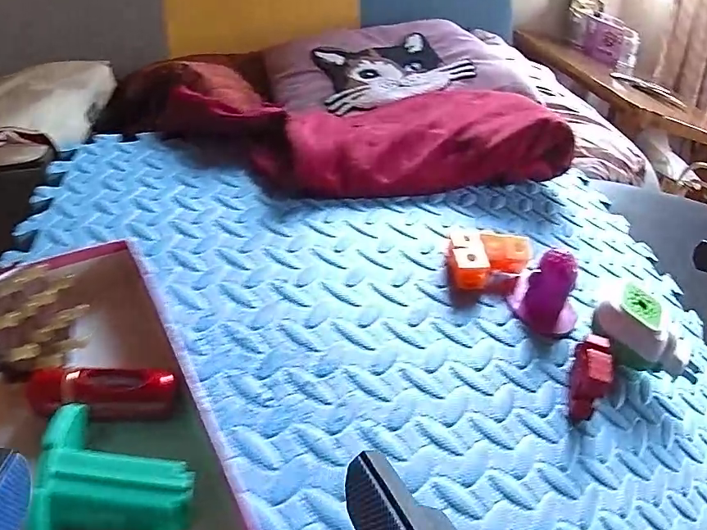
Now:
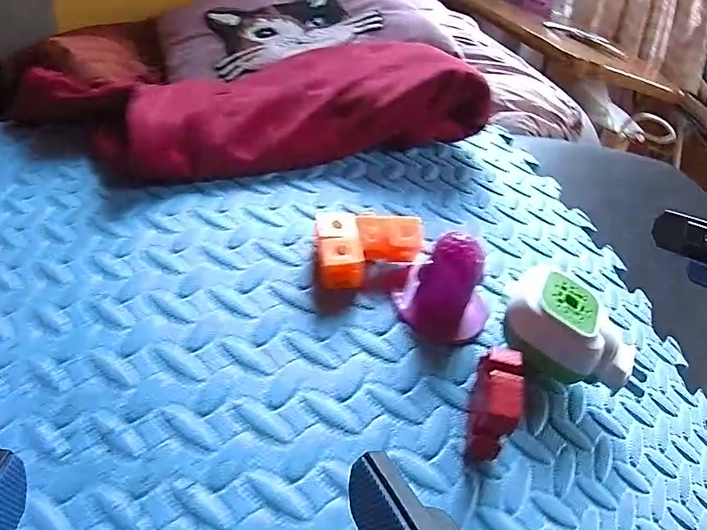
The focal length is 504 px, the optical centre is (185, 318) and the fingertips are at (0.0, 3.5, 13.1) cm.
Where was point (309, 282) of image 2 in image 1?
[444, 282]
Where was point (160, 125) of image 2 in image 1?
[319, 148]
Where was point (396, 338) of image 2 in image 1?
[512, 329]
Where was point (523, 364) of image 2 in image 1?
[610, 346]
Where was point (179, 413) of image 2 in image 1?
[360, 372]
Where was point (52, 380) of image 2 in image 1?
[251, 342]
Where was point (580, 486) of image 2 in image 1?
[651, 450]
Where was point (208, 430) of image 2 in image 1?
[383, 385]
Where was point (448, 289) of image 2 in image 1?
[550, 294]
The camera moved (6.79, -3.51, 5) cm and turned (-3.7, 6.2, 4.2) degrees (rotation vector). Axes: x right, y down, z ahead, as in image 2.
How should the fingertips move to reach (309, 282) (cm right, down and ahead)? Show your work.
Match in image 1: (444, 282)
Lens distortion: too large to triangulate
Depth by eye ≈ 26.5 cm
Right of the camera = (x − centre x) × depth / focal length = (309 − 185) × 26.5 / 504 = 6.5 cm
Down from the camera = (y − centre y) × depth / focal length = (282 − 318) × 26.5 / 504 = -1.9 cm
Offset = (right, down, depth) − fingertips = (6.5, -1.9, 26.5) − (0.0, 3.5, 13.1) = (6.5, -5.4, 13.4) cm
Between the fingers? no
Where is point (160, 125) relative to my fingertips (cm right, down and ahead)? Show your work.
Match in image 1: (319, 148)
Lens distortion: too large to triangulate
Depth by eye ≈ 31.4 cm
Right of the camera ≈ -1.7 cm
Down from the camera ≈ -12.7 cm
Offset = (right, down, depth) − fingertips = (-1.7, -12.7, 31.4) − (0.0, 3.5, 13.1) = (-1.7, -16.2, 18.3) cm
Between the fingers? no
